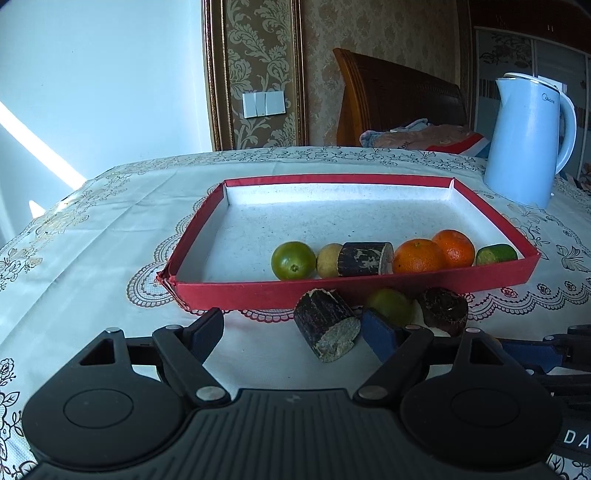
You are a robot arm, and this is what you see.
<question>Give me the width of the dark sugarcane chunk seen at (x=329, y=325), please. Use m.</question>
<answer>0.030 meters.</answer>
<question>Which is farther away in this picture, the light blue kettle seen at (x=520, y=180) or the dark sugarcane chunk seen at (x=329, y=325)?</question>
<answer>The light blue kettle.</answer>
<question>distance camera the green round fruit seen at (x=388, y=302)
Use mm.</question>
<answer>162 millimeters.</answer>
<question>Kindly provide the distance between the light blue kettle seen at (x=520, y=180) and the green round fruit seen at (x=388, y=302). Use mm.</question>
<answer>409 millimeters.</answer>
